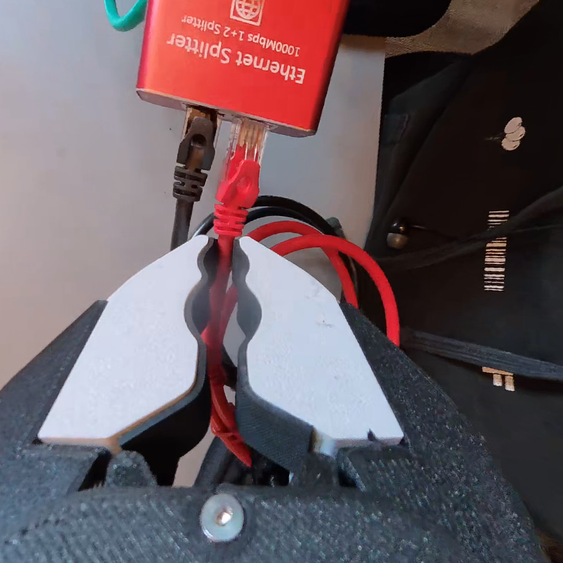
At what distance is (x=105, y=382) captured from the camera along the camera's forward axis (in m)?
0.069

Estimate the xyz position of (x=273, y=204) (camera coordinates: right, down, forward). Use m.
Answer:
(-0.007, -0.045, 0.208)

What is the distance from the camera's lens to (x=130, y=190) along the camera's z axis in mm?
210

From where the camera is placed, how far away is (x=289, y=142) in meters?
0.256

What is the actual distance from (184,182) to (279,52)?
4.8 centimetres

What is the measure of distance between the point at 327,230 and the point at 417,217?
0.238ft

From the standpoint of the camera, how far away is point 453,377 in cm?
26.0

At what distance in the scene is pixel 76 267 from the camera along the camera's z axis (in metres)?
0.200

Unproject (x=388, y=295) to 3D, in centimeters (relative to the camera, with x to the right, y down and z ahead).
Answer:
(5.3, 0.6, 20.3)

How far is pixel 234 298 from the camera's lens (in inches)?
5.71

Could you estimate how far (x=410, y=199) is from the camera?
0.266 metres

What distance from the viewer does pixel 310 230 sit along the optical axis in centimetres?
19.4

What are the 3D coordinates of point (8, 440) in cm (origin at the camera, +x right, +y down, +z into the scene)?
(-4.7, 2.7, 5.7)

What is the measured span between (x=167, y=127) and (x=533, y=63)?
8.77 inches

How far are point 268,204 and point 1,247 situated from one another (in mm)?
151

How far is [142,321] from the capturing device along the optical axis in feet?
0.278

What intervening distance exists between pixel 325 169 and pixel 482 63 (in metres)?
0.123

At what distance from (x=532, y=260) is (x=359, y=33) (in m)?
0.190
